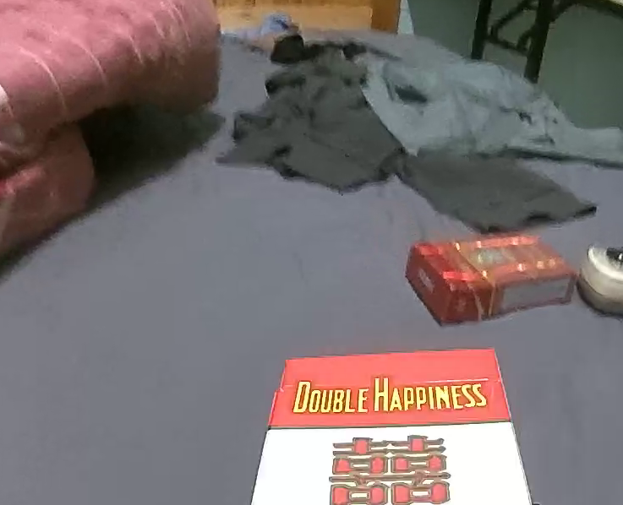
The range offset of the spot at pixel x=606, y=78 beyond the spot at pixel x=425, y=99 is 119.0 cm.
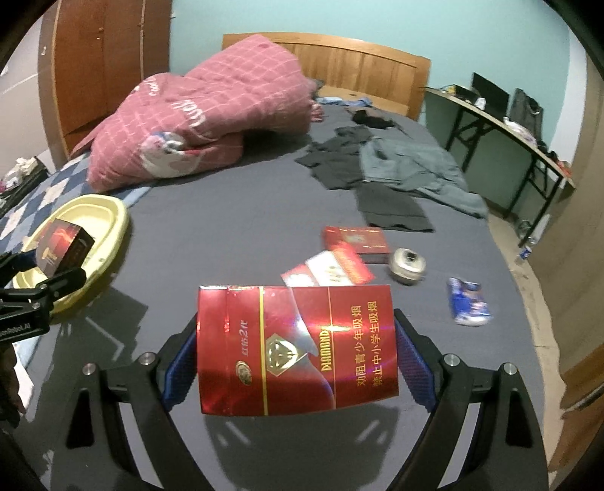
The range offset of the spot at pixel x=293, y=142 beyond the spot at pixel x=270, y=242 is 30.0 cm.
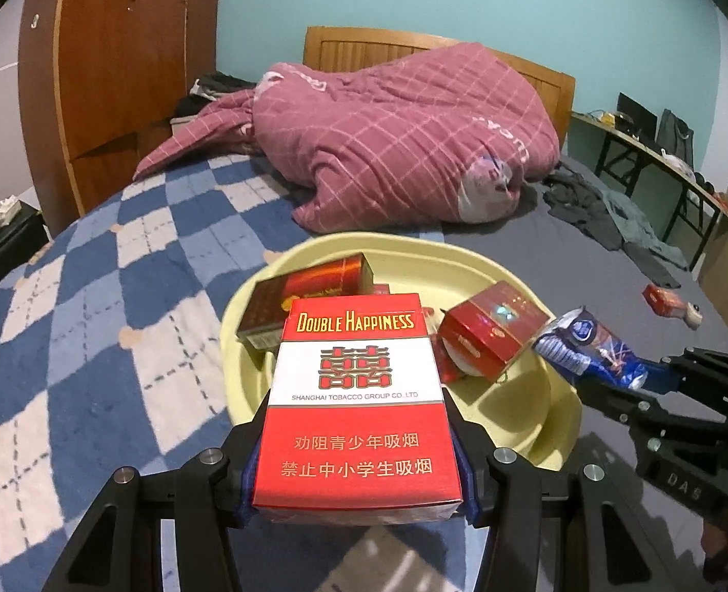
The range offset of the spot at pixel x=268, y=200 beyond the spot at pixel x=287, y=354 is 36.1 cm.
